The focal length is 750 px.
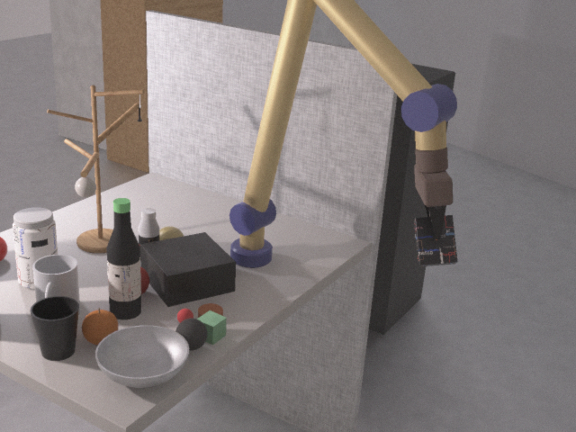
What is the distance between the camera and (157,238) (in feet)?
5.16

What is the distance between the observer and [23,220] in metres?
1.44

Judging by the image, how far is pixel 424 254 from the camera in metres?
1.35

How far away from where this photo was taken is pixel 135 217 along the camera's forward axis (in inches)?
71.81

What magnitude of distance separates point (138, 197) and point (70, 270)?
594 mm

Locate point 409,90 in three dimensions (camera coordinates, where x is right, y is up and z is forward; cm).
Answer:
(20.8, 21.5, 128.4)

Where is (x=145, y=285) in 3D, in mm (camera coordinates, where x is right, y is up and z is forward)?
(-280, -137, 1469)

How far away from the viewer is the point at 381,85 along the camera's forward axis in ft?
5.34

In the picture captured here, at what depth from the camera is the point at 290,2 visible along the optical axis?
1367mm

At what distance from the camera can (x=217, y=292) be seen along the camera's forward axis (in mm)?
1506

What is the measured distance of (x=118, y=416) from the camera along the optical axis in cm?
116.2

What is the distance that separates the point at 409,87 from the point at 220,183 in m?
0.81

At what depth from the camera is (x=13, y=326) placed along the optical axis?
136.8 cm

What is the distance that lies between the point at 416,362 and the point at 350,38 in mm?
1400

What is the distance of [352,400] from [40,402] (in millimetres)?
898

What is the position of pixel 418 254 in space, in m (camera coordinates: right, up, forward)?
(0.237, -0.069, 1.351)

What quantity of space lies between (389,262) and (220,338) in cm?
118.2
